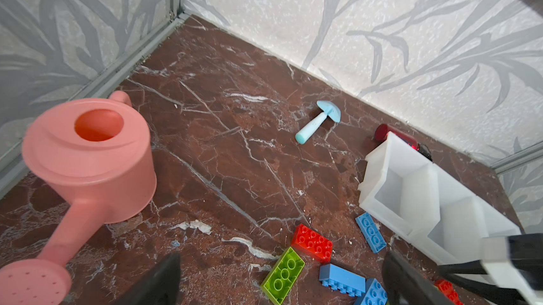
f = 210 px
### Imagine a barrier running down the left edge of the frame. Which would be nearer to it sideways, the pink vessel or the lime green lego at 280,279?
The pink vessel

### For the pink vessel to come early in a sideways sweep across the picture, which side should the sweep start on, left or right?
Left

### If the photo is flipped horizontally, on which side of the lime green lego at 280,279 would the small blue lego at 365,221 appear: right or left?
Left

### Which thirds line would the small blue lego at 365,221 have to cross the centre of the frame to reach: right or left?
Left

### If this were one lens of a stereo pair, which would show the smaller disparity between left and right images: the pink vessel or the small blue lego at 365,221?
The small blue lego

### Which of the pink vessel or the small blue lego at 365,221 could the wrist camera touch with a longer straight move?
The small blue lego

